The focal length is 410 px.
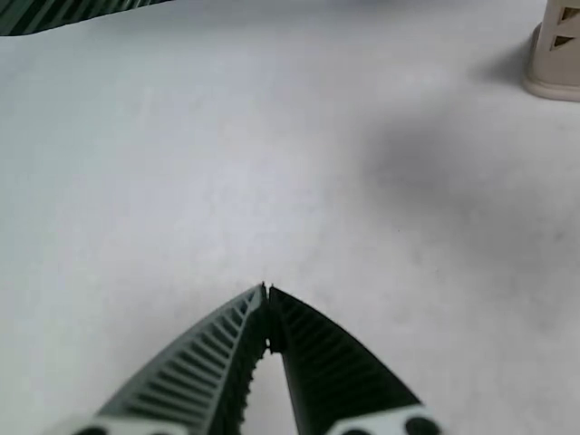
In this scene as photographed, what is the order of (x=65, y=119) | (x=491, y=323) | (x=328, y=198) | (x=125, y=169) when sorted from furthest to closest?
1. (x=65, y=119)
2. (x=125, y=169)
3. (x=328, y=198)
4. (x=491, y=323)

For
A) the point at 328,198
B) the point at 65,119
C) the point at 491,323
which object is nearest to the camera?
the point at 491,323

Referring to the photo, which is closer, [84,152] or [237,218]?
[237,218]

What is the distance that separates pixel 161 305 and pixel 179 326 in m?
0.019

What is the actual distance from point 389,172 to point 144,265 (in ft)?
0.511

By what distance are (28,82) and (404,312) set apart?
0.424 meters

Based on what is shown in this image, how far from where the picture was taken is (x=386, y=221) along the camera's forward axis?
8.68 inches

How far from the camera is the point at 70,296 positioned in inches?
9.81

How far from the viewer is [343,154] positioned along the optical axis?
0.831 feet

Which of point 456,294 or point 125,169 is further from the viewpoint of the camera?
point 125,169

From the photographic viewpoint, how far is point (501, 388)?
6.54 inches

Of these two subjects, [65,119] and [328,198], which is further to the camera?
[65,119]

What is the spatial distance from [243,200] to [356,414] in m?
0.185

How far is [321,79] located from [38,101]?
27.2cm

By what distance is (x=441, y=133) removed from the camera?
0.795 ft

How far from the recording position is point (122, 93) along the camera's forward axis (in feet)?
1.162

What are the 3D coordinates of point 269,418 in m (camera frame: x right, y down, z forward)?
(-0.009, 0.089, 0.182)

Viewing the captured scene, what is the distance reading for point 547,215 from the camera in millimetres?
200

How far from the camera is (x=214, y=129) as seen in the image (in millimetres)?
298

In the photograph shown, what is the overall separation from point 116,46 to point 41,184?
6.60 inches

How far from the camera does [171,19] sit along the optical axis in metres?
0.403

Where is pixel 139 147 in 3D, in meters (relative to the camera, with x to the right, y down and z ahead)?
(-0.114, -0.054, 0.309)

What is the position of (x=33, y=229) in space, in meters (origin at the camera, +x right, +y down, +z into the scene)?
(-0.182, 0.008, 0.291)
